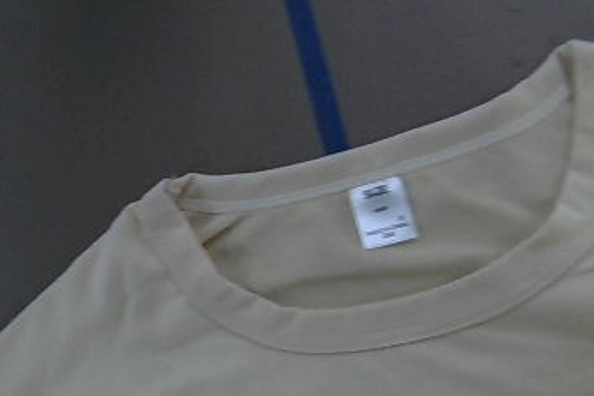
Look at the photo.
would the neck label be more than 10 millimeters across
Answer yes or no.
=> yes
